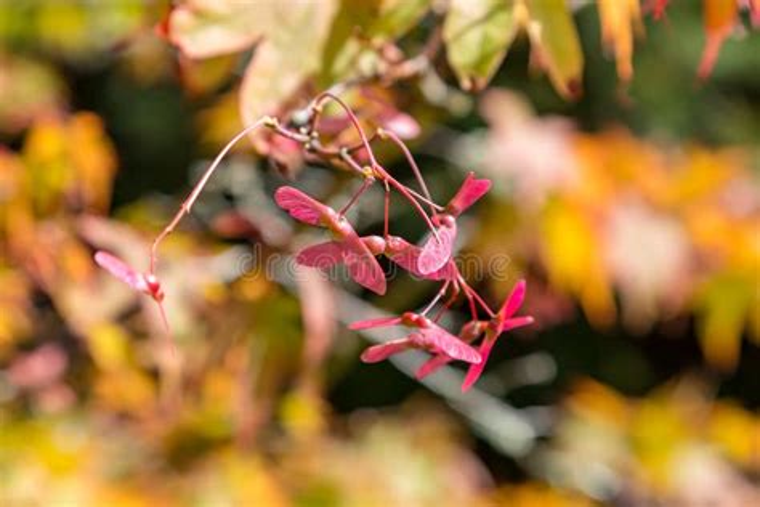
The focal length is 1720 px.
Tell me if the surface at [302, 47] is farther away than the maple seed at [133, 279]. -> Yes
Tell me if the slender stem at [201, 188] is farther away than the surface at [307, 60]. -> No
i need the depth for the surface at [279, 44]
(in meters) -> 0.448
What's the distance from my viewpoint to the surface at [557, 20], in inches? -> 17.7
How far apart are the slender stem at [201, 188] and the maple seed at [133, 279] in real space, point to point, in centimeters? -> 2.5
